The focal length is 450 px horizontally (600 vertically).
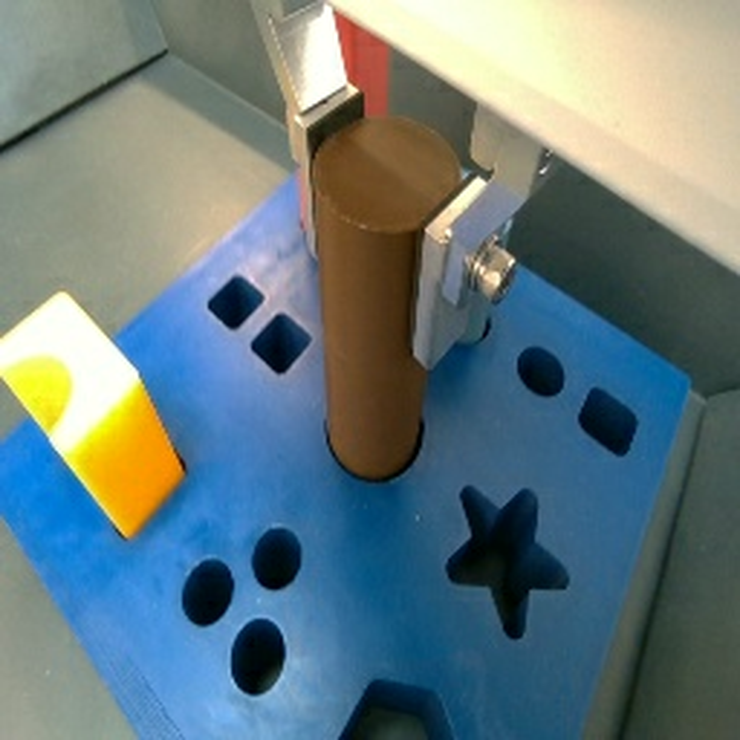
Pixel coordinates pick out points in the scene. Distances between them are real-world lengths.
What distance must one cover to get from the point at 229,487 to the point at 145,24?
41.5cm

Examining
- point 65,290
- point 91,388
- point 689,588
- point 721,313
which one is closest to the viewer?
point 91,388

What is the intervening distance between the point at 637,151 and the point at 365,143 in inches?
3.09

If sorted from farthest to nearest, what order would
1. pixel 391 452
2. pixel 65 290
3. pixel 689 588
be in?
pixel 65 290, pixel 689 588, pixel 391 452

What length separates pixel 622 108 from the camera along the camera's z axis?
6.3cm

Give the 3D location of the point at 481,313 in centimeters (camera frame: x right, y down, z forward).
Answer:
(5.6, -2.0, 21.1)

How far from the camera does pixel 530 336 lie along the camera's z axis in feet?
0.730

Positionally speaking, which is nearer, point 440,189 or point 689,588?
point 440,189

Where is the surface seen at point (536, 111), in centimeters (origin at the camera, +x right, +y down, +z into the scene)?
(2.8, -3.1, 7.1)

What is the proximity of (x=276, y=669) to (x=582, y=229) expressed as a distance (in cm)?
25.0

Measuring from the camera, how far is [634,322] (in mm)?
276

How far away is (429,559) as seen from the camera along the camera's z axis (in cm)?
17.2

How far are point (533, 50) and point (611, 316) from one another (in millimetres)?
252

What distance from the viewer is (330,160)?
124 millimetres

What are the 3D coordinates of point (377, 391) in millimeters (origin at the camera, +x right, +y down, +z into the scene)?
(5, 5, 152)

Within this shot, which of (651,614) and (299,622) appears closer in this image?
(299,622)

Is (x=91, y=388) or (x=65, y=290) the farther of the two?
(x=65, y=290)

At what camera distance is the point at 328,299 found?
0.449 feet

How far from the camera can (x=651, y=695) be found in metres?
0.182

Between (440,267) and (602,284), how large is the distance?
0.700 ft

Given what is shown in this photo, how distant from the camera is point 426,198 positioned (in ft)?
0.384

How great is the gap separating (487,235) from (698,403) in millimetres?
236

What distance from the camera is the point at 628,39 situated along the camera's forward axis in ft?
0.204
